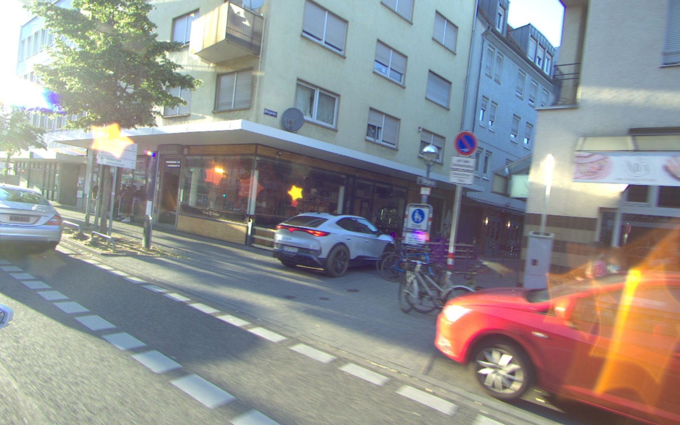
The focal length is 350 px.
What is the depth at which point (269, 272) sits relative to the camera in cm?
885

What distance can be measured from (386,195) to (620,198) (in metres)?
11.0

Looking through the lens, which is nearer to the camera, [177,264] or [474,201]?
[177,264]

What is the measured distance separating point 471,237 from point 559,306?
2152cm

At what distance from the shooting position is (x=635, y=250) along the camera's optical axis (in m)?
12.4

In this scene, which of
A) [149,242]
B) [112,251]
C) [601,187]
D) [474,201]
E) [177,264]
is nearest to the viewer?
[601,187]

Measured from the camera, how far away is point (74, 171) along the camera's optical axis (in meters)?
24.2

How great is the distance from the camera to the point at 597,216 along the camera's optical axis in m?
7.02

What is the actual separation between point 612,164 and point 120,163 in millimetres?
11872

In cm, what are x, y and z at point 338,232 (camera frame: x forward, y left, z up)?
(907, 9, -26)

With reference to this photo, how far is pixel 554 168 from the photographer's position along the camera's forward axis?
743 cm

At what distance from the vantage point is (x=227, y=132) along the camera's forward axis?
36.9 ft

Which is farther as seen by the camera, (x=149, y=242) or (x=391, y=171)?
(x=391, y=171)

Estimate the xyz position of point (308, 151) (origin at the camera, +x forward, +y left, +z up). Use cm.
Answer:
(1292, 122, 252)

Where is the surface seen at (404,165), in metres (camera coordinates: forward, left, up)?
(15.27, -2.78, 2.35)

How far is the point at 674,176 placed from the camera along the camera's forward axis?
213 inches

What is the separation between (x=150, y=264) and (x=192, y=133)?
5594 mm

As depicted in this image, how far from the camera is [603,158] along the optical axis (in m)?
5.92

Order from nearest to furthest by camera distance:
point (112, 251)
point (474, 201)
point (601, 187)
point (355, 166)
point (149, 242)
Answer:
1. point (601, 187)
2. point (112, 251)
3. point (149, 242)
4. point (355, 166)
5. point (474, 201)

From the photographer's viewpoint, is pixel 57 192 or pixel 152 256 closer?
pixel 152 256

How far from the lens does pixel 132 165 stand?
34.4ft

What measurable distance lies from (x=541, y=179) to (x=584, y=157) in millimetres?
1524

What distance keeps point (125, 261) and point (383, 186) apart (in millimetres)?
14821
